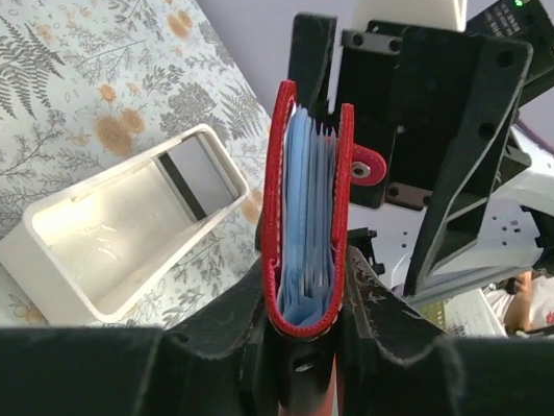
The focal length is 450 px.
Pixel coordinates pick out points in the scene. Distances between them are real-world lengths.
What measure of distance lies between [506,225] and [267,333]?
1.642ft

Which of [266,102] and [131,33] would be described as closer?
[131,33]

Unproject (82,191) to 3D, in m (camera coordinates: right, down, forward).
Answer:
(-0.149, -0.013, 0.360)

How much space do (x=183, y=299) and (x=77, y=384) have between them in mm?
457

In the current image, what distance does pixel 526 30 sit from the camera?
250mm

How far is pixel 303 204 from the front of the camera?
0.108 meters

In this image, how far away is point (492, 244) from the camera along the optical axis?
19.57 inches

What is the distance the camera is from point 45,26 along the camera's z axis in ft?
1.565

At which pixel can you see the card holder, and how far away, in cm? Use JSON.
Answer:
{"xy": [274, 205], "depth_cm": 10.4}

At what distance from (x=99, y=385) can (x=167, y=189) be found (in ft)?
1.647

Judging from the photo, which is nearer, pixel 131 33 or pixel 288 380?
pixel 288 380

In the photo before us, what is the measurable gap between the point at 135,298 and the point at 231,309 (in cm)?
27.9

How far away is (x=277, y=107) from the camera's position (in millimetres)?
116

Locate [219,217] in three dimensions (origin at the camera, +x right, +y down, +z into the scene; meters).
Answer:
(-0.059, 0.010, 0.476)

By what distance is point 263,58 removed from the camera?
81.2 centimetres

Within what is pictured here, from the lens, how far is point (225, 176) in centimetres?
52.8

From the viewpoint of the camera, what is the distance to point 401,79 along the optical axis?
221mm

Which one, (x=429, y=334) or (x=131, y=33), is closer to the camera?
(x=429, y=334)
